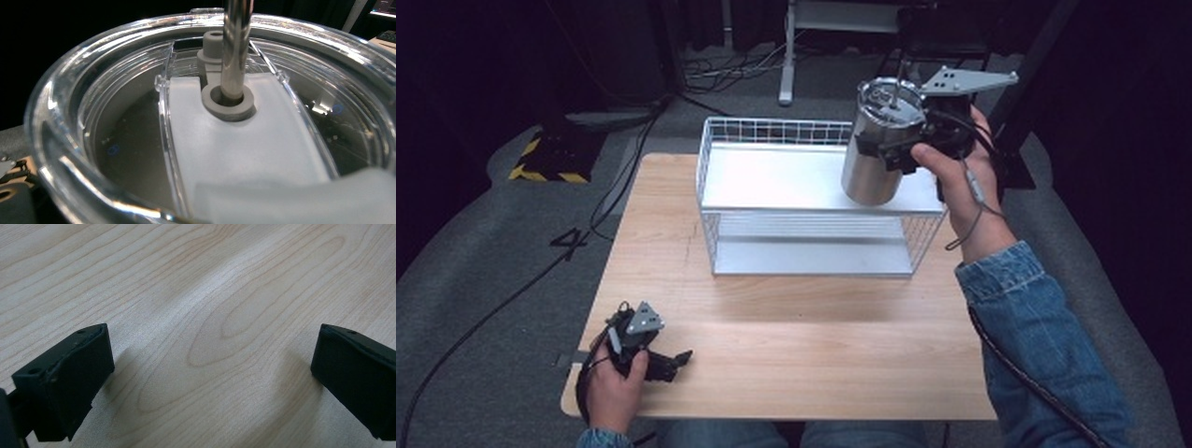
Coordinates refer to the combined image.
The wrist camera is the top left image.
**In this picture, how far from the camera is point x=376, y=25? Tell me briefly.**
The distance from the camera to point x=376, y=25 is 159 cm.

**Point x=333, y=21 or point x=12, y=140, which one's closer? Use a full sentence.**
When point x=12, y=140 and point x=333, y=21 are compared by distance to the camera, the closer is point x=12, y=140.

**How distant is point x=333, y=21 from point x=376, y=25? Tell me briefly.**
The straight-line distance between point x=376, y=25 and point x=333, y=21 is 31 cm.

